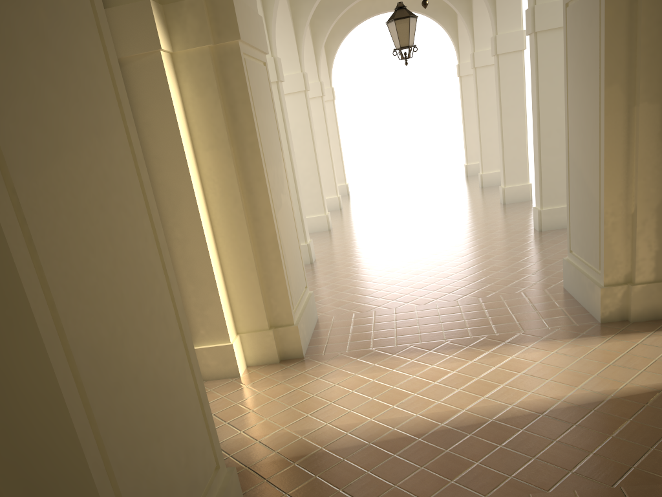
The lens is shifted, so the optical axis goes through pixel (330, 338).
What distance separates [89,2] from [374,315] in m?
5.69

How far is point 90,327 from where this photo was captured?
101 inches

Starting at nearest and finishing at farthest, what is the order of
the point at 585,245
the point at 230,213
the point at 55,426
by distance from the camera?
the point at 55,426 → the point at 230,213 → the point at 585,245

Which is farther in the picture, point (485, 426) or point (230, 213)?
point (230, 213)

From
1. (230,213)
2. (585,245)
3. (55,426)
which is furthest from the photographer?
(585,245)

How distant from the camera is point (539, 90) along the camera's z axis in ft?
34.1

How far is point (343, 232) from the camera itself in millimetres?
14808

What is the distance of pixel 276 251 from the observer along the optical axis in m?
6.63

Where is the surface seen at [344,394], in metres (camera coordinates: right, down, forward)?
(0.14, 0.58, 5.88)

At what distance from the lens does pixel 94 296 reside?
262 centimetres

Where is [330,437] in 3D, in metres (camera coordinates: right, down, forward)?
(-0.01, 0.89, 5.11)

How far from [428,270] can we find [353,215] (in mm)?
7967

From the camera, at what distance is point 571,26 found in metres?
6.46

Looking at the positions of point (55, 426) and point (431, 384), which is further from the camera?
point (431, 384)

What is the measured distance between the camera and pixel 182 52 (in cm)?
586

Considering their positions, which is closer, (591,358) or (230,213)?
(591,358)

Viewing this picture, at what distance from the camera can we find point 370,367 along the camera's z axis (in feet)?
21.1

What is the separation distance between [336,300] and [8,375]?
6.99m

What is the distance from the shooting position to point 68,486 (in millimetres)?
2481

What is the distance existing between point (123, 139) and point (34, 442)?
168cm

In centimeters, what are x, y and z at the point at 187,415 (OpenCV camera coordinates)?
(-89, 48, 350)

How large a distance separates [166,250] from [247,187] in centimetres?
314

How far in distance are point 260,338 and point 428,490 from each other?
132 inches
